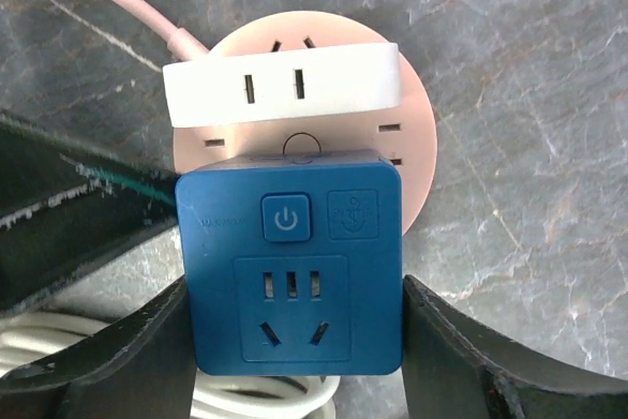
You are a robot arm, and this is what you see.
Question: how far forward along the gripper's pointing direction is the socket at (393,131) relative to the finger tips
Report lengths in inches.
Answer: 2.2 inches along the approach axis.

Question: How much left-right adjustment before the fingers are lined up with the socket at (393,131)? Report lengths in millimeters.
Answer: 34 millimeters to the right or so.

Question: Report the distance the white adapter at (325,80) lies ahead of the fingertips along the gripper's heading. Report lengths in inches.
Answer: 1.5 inches.

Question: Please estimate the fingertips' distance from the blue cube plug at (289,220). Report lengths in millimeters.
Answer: It's 37 millimeters.

